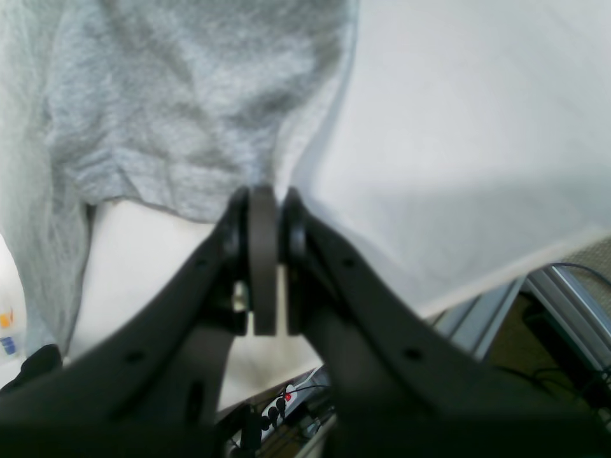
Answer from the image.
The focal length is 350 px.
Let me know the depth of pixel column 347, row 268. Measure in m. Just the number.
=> 0.082
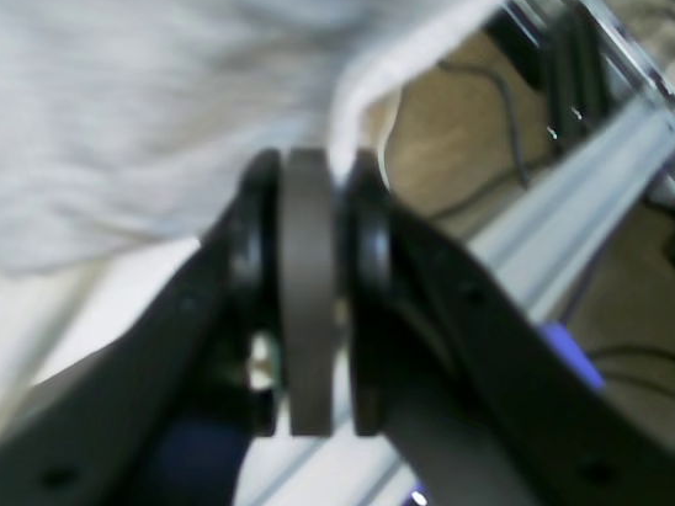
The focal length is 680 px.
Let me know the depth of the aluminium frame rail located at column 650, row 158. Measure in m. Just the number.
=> 0.649
